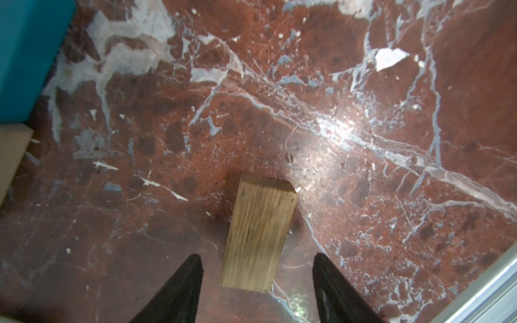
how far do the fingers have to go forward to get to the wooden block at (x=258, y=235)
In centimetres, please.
It's 0.6cm.
